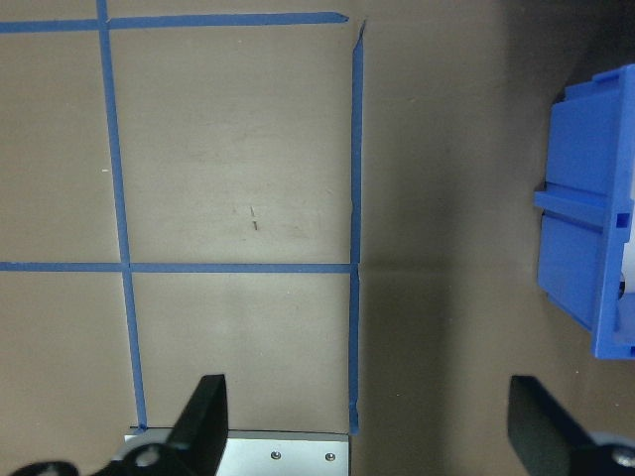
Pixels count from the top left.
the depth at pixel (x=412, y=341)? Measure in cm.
48.4 centimeters
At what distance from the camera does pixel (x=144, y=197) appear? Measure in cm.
46.8 centimeters
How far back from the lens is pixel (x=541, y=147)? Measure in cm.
43.6 centimeters
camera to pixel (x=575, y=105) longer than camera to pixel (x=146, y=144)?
no
